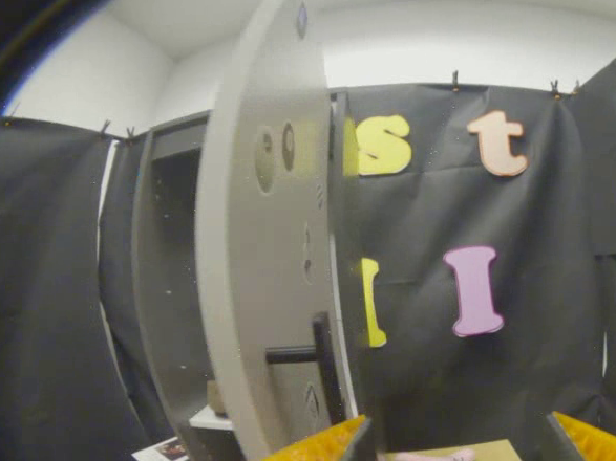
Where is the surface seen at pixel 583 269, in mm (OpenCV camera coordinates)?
(864, 112, 830)

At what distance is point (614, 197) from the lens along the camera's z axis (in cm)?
72.1

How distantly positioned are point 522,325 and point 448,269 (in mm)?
320

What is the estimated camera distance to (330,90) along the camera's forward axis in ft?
1.853

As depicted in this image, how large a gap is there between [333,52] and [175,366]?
139.1 cm

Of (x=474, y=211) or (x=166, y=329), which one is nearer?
(x=166, y=329)

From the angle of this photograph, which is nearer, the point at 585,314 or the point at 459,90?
the point at 585,314

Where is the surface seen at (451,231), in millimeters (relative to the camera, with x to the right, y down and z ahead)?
(439, -5, 998)

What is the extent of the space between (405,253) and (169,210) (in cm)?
70.4

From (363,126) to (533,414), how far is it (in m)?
1.314

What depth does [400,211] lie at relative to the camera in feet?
3.481

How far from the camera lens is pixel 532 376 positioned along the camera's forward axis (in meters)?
0.833

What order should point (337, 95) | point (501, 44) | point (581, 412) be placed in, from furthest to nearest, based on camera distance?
point (501, 44), point (581, 412), point (337, 95)

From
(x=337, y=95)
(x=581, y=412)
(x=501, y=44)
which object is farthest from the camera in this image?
(x=501, y=44)

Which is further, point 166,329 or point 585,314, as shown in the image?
point 585,314

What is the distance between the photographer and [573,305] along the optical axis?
82.3 centimetres

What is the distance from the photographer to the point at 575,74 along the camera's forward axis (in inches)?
38.27

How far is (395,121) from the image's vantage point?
3.716 ft

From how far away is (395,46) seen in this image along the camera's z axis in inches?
48.84

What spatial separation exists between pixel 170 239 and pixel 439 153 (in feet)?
2.810

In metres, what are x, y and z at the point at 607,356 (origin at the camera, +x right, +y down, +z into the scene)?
(0.933, 0.446, 0.714)

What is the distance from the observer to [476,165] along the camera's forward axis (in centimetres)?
101.6

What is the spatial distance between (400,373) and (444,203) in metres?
0.640
